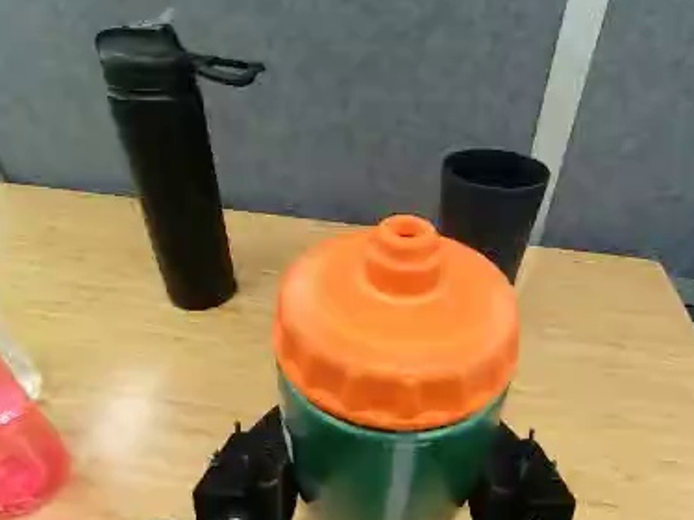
* **the surface at (448, 52) camera distance:** 54.6 cm
* **distance from camera to the surface at (211, 287):** 47.8 cm
* **the surface at (630, 10)/the surface at (617, 167) farther from lens:** The surface at (617, 167)
* **the surface at (526, 60) range from camera:** 52.9 cm
